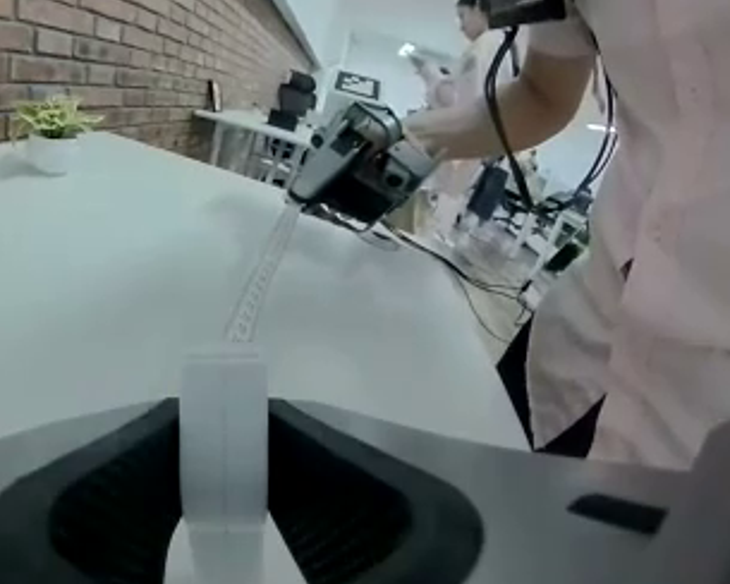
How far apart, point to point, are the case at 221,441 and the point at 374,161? Measured in 3D, the distance from the case at 221,441 to the point at 374,161 is 330 millimeters.
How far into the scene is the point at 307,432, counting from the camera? The camera is separated from the point at 307,432 by 94 millimeters.
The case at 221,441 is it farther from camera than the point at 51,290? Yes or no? no
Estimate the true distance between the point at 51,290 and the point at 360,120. The segment joining the point at 51,290 and the point at 360,120 has a length of 318 millimeters.
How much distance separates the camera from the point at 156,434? In camera coordinates, the point at 156,434 has a depth of 82 millimeters.
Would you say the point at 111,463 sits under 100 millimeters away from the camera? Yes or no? yes
